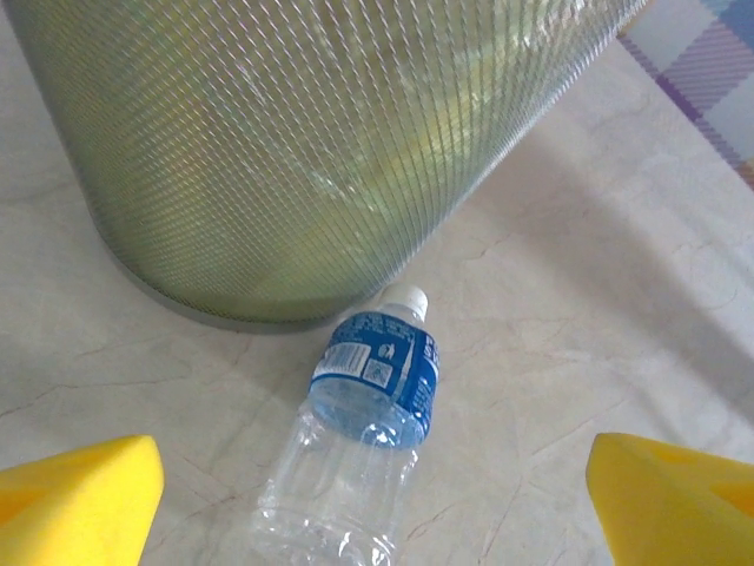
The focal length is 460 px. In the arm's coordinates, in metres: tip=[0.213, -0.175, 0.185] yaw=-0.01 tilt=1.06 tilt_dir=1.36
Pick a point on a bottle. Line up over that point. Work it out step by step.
Bottle: at (366, 413)
Where the gripper would land: (259, 531)
Error right in the image ~ 0.037 m
Error up in the image ~ 0.046 m
Image right, in the arm's axes = (cos(yaw), sin(yaw)) = (cos(-0.01), sin(-0.01)) = (1.000, -0.010)
Image up, in the arm's axes = (-sin(yaw), cos(yaw)) = (0.010, 1.000)
Move = error right * image right + error up * image up = 0.037 * (1.000, -0.010) + 0.046 * (0.010, 1.000) = (0.037, 0.046) m
Goal = tip + move = (0.213, -0.175) + (0.037, 0.046) = (0.250, -0.129) m
Length of the move = sqrt(0.037**2 + 0.046**2) = 0.059 m
Lined up to begin with (within 0.02 m)? 0.059 >= 0.02, so no
